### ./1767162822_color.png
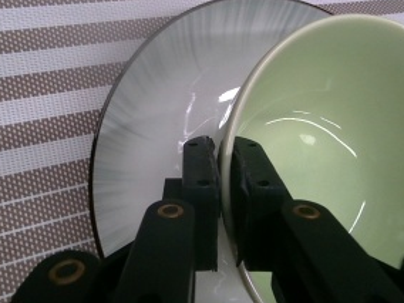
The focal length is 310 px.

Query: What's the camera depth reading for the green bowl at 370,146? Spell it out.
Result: eighteen centimetres
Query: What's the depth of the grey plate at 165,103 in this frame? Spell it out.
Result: fifteen centimetres
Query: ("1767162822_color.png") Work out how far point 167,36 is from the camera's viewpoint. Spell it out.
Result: fourteen centimetres
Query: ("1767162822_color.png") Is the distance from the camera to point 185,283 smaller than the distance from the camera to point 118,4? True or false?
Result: true
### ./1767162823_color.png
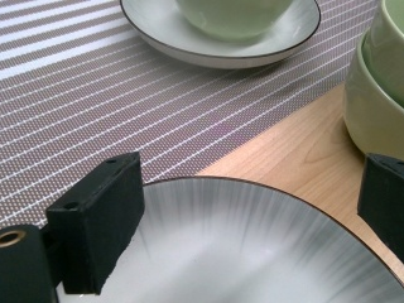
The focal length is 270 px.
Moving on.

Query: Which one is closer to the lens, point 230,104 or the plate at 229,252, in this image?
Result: the plate at 229,252
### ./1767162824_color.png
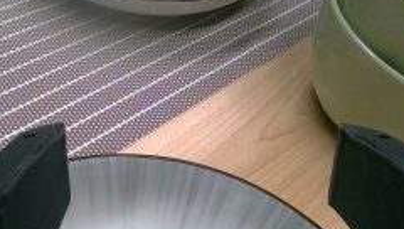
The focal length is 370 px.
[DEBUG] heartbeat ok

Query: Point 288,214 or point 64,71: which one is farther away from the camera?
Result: point 64,71
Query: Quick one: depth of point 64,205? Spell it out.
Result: nine centimetres
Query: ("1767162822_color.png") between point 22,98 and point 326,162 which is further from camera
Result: point 326,162
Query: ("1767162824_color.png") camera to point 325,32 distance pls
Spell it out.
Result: eighteen centimetres
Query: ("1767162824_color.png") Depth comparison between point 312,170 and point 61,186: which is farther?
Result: point 312,170
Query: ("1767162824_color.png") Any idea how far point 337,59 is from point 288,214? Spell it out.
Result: eight centimetres
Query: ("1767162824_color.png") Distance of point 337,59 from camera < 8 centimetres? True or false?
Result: false
